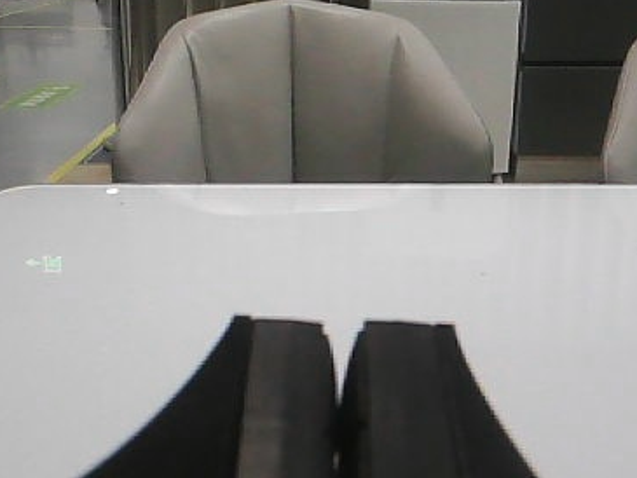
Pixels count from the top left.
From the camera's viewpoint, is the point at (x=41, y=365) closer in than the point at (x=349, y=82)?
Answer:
Yes.
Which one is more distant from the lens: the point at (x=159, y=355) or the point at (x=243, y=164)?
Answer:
The point at (x=243, y=164).
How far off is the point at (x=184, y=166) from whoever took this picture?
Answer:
Around 111.0 centimetres.
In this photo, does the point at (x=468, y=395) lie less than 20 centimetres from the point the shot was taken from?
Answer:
Yes.
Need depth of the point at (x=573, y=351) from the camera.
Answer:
Around 56.6 centimetres.
